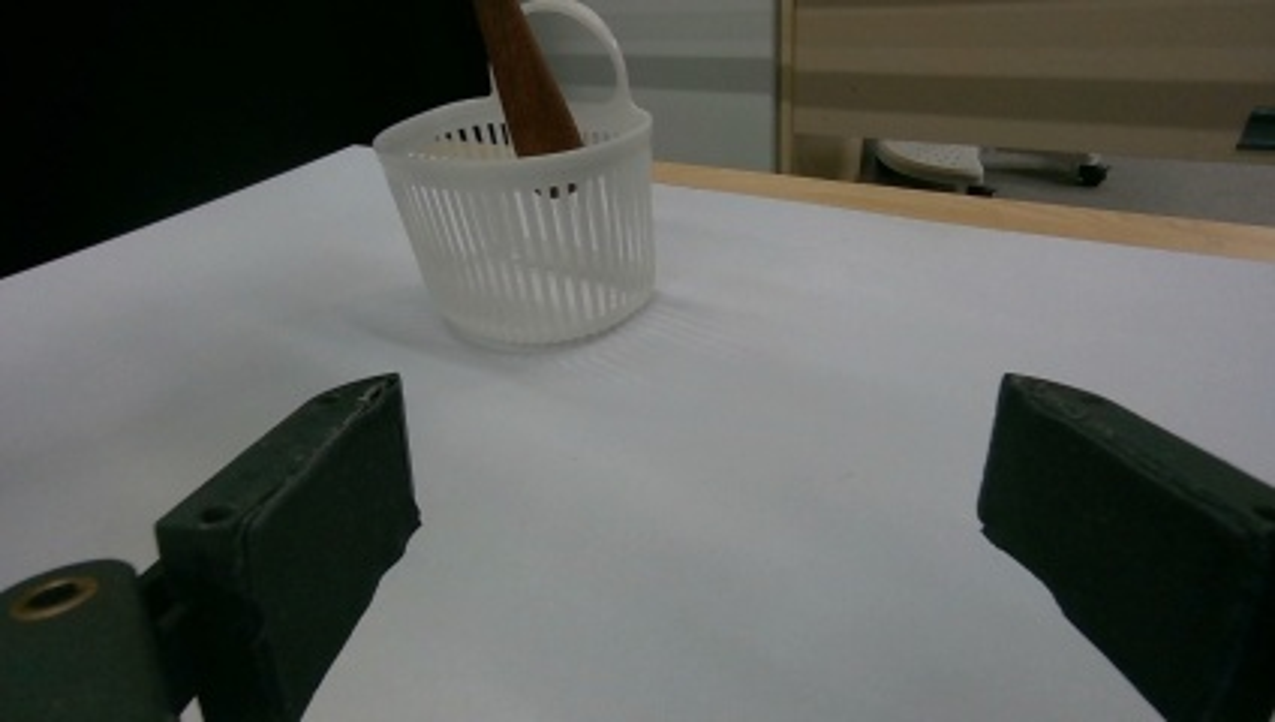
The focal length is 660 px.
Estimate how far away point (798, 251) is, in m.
0.378
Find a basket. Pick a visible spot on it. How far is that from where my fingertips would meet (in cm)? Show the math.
Where the fingertips would meet: pixel (688, 398), depth ≈ 11.2 cm
Basket: pixel (527, 245), depth ≈ 28.5 cm
Forward = object depth - fingertip depth = 28.5 - 11.2 = 17.3 cm
Right of the fingertips ≈ -5.6 cm
Down from the fingertips ≈ -5.7 cm
Distance = √(forward² + right² + down²) = √(17.3² + (-5.6)² + (-5.7)²) = 19.1 cm
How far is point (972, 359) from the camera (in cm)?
27.8
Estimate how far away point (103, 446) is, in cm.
29.3
